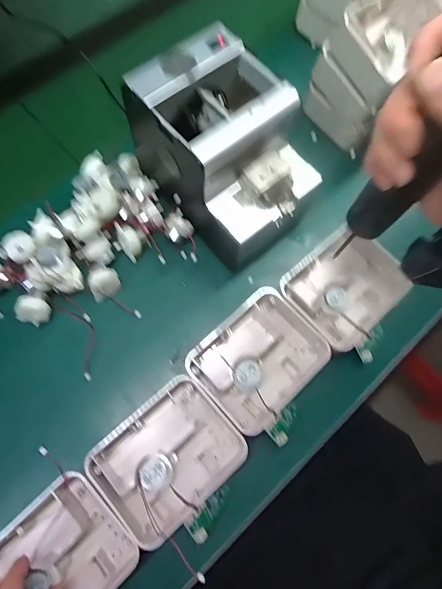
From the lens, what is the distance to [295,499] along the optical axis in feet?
1.502

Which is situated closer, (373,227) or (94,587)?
(373,227)

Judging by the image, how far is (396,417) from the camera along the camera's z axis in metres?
1.038

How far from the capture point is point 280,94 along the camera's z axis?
365 mm

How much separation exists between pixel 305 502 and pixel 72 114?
82.2cm

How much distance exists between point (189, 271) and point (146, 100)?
19.1 centimetres

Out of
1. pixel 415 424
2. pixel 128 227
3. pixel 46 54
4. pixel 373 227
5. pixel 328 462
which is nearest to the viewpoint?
pixel 373 227

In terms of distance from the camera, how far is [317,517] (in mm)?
447

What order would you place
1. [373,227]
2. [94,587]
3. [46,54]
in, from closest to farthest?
[373,227] → [94,587] → [46,54]

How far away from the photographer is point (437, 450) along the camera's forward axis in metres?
1.009

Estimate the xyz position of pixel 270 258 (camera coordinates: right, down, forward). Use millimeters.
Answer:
(63, -45, 470)

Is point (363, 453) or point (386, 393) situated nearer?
point (363, 453)

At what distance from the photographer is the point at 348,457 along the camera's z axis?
47.7cm

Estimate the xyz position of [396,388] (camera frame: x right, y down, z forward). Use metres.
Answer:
(0.493, 0.263, 1.049)

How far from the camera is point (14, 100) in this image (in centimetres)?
71.2

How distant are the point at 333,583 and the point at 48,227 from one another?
500mm

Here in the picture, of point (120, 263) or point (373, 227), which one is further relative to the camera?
point (120, 263)

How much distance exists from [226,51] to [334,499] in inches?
20.30

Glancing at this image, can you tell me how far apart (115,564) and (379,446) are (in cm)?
33.2

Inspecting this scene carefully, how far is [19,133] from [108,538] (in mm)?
719

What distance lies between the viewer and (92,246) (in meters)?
0.424

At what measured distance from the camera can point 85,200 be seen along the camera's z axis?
444 millimetres

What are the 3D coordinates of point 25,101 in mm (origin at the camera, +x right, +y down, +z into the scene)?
(-378, -373, 724)
